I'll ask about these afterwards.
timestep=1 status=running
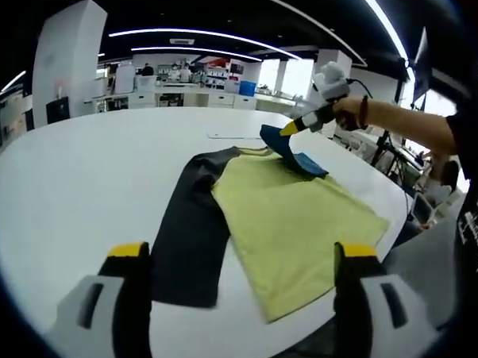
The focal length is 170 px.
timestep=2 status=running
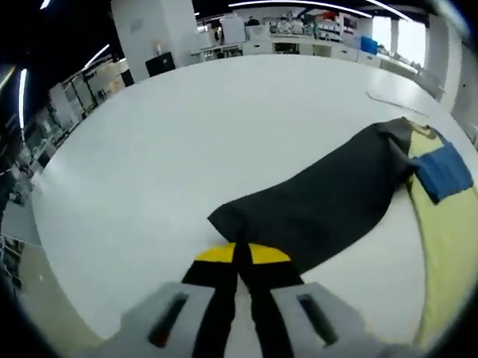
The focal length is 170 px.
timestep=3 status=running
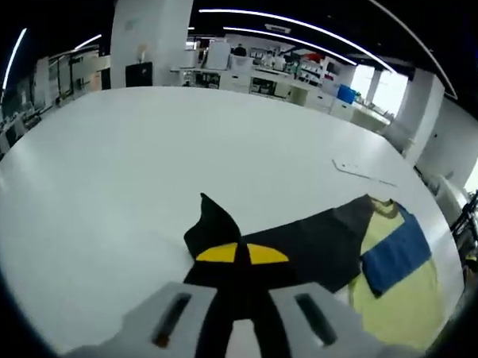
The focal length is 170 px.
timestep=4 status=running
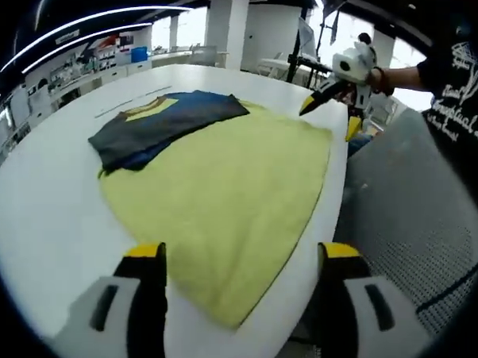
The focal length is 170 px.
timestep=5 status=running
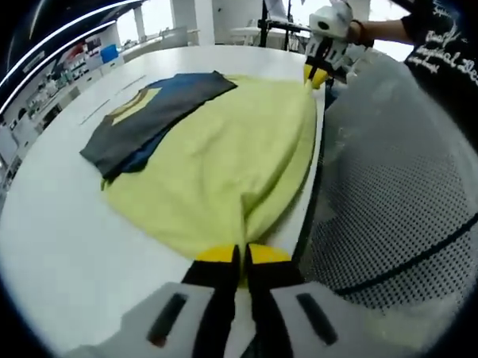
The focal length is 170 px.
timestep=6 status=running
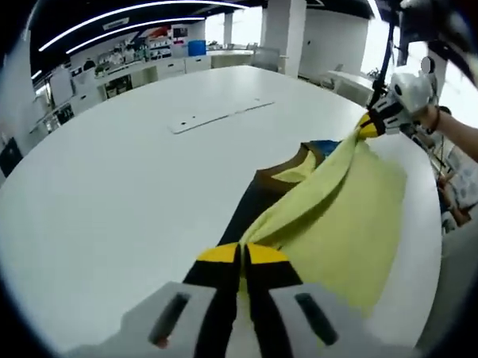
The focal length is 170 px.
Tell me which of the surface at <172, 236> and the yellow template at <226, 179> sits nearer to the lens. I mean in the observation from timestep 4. The surface at <172, 236>
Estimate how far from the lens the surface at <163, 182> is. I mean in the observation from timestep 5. Approx. 0.17 meters
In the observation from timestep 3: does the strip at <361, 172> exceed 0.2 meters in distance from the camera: Yes
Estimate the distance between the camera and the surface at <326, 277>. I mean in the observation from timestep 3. Approx. 0.17 meters
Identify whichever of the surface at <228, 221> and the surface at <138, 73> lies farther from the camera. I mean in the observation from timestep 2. The surface at <138, 73>
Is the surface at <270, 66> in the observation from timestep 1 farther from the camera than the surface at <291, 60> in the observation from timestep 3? Yes
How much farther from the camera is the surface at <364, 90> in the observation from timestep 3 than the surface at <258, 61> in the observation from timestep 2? 3.33 meters
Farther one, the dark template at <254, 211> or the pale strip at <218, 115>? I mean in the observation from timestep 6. The pale strip
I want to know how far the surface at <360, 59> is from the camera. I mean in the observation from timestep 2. Approx. 1.35 meters
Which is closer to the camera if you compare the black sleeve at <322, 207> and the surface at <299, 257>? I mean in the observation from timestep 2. The surface at <299, 257>
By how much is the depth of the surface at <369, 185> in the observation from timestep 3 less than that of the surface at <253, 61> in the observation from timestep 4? 3.79 meters
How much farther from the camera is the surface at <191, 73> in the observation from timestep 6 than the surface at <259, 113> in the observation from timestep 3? 0.13 meters
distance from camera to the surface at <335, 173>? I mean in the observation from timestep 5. Approx. 0.17 meters
